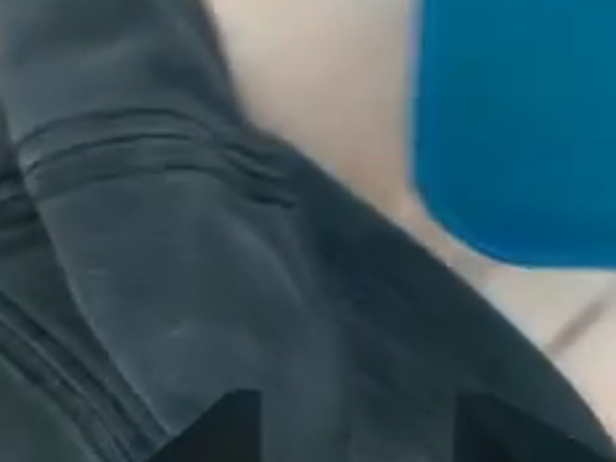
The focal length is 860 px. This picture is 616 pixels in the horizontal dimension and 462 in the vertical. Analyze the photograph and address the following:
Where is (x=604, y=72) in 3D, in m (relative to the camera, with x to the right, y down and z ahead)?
(0.064, -0.034, 0.188)

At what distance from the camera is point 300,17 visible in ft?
0.619

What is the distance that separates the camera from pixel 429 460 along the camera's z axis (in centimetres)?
18.2

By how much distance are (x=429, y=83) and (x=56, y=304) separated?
0.093 m

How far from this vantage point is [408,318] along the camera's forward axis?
0.185 metres

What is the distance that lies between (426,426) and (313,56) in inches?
3.30

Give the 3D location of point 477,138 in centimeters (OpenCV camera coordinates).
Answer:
(3.7, -2.0, 18.9)

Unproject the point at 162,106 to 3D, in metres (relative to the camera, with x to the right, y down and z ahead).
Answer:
(-0.030, -0.025, 0.178)

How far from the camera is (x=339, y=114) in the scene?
0.621 ft

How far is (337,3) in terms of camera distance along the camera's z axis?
0.189 m

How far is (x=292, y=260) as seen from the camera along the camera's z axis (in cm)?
18.1

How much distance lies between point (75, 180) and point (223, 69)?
39mm

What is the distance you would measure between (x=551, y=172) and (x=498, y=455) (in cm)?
11.4

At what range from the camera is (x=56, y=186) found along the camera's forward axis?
0.174 m

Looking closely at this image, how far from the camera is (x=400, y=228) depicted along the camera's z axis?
0.188 m

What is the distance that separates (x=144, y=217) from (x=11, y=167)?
31mm

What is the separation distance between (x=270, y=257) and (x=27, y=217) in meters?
0.052

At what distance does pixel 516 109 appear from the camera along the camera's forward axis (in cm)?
18.9
